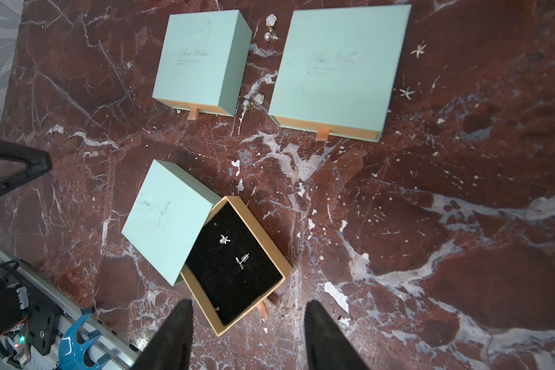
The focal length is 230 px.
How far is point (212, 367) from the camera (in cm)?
25.3
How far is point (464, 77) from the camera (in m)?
0.184
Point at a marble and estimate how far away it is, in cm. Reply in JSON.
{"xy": [428, 230], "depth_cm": 18.6}
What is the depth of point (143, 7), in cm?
34.4
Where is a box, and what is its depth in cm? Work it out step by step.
Pixel: (342, 48)
Edges: (282, 54), (394, 78)
Size in the image = √((394 − 282)² + (78 − 54)²) = 115 px
Actual size ≈ 9.1 cm
Depth = focal length × actual size / size in the image = 230 × 9.1 / 115 = 18.2 cm
